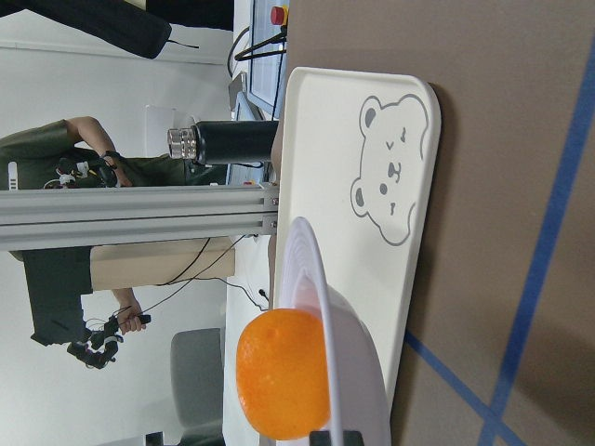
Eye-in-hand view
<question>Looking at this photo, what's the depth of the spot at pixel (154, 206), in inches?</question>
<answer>About 20.5 inches</answer>
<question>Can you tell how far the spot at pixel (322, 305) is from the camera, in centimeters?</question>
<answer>About 17.7 centimeters</answer>
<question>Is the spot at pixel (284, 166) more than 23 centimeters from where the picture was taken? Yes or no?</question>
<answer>Yes</answer>
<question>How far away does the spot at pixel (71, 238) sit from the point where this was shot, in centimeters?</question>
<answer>About 48.8 centimeters</answer>
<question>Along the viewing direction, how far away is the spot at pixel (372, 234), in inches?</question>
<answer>About 14.5 inches</answer>
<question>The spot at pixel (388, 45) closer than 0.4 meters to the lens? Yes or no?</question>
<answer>Yes</answer>
